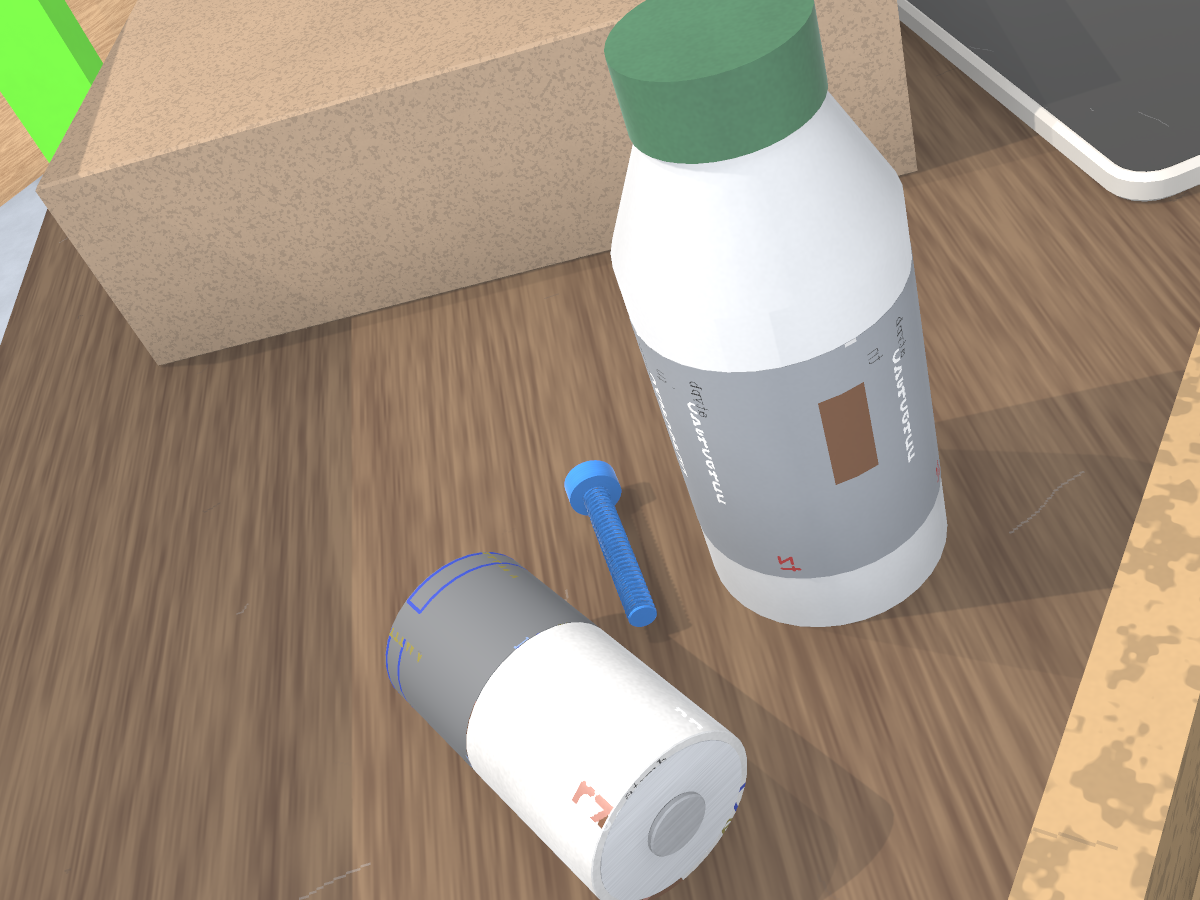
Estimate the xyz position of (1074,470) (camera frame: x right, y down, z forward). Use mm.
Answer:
(93, 4, 242)

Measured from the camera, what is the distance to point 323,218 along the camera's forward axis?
32.7cm

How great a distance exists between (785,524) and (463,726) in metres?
0.065

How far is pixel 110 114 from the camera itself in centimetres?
33.7

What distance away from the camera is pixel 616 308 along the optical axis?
0.319m

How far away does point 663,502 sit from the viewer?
0.267 metres

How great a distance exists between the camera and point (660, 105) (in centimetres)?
16.9

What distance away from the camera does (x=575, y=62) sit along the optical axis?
0.299 meters

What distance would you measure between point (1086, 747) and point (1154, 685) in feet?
0.033

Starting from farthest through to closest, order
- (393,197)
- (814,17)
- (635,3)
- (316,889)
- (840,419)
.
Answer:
(393,197), (635,3), (316,889), (840,419), (814,17)

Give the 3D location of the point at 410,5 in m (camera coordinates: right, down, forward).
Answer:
(-0.051, -0.119, 0.332)

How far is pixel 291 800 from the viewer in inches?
9.42

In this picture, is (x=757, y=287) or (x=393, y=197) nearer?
(x=757, y=287)

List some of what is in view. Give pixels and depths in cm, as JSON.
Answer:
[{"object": "battery", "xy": [566, 726], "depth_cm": 19.4}]

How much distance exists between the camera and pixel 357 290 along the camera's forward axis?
34.3 cm

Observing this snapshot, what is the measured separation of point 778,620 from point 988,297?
99 millimetres

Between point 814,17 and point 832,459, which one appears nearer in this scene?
point 814,17

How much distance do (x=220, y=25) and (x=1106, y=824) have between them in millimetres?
332
